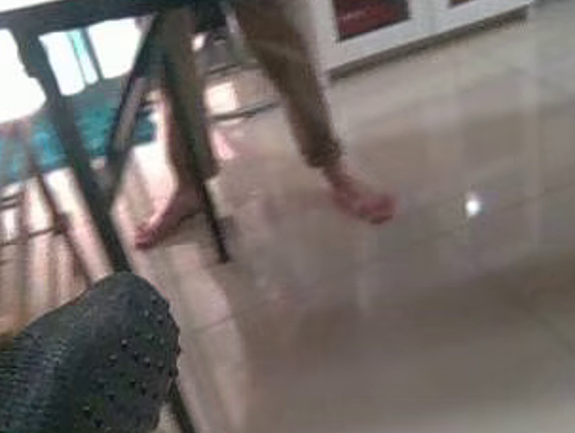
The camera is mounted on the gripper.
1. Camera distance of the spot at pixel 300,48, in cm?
143.7 centimeters.
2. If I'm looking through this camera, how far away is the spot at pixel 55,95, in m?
0.740 meters.
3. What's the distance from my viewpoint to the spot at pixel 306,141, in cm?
152.7 centimeters.
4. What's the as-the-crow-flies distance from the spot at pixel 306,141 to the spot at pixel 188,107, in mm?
234 millimeters.
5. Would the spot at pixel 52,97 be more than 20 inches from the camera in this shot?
Yes.
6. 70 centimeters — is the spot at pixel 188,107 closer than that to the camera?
No.
